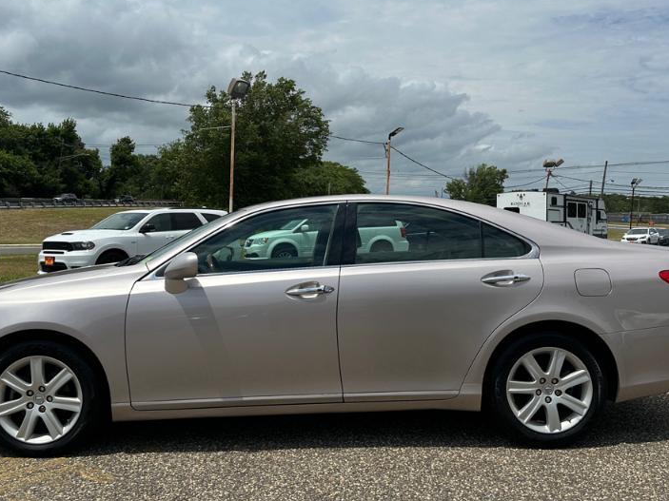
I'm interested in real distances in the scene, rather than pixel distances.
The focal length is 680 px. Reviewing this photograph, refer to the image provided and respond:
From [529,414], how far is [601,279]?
88 cm

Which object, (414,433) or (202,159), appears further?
(202,159)

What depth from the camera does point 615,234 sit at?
80.0 meters

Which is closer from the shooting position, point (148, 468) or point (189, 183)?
point (148, 468)

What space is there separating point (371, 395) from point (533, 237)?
135cm

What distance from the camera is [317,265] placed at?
154 inches

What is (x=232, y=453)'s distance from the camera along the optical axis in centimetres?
385

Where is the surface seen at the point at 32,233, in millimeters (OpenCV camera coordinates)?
(-18929, -1073, 41800)

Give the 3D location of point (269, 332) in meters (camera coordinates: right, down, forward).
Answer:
(-0.36, 0.45, 3.75)

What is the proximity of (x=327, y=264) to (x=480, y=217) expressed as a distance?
996 mm

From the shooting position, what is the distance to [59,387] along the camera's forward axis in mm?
3698

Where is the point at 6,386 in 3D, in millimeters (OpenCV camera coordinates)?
(-1817, 754, 3688)

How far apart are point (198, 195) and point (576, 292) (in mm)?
48694

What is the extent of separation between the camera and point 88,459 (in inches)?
146

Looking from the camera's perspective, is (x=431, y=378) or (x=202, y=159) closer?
(x=431, y=378)

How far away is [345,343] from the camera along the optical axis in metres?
3.80

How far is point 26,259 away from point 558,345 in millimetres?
20127

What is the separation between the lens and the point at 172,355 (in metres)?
3.72

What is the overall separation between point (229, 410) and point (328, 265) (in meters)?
0.99

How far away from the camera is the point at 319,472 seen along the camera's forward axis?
3.61 meters

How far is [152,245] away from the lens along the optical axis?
1368cm
